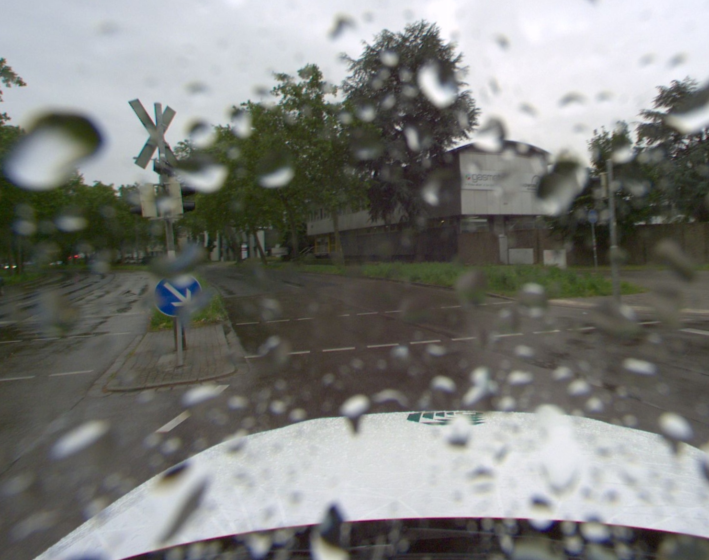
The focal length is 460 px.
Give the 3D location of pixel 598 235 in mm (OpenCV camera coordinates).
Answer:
(13420, -2329, 23519)

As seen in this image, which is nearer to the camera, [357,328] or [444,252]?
[357,328]

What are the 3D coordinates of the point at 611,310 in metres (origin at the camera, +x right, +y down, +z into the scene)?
(5.52, 0.69, 9.26)

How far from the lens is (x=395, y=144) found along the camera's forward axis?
32.0 metres

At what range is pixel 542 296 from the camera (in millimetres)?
11865

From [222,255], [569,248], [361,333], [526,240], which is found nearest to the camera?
[222,255]

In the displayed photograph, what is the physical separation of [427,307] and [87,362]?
7.09m

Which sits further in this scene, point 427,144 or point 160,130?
point 427,144

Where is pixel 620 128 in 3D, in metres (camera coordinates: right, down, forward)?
(14.65, -8.16, 22.89)

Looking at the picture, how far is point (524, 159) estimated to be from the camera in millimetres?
35583

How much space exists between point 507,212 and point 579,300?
25.6 metres

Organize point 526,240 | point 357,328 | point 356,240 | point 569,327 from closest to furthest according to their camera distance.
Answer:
point 569,327, point 357,328, point 526,240, point 356,240

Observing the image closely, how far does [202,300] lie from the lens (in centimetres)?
712

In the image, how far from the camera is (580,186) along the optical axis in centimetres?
2313

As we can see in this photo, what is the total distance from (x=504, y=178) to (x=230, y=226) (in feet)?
104

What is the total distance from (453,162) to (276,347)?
3026 cm

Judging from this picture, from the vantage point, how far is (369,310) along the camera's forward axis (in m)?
11.9

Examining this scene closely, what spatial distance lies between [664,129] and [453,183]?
26723 mm

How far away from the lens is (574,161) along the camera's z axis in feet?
80.5

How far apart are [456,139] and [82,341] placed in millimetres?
30056

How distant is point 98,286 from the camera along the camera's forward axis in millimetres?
6769

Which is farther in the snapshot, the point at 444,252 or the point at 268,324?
the point at 444,252

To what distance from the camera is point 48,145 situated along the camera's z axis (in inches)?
2571
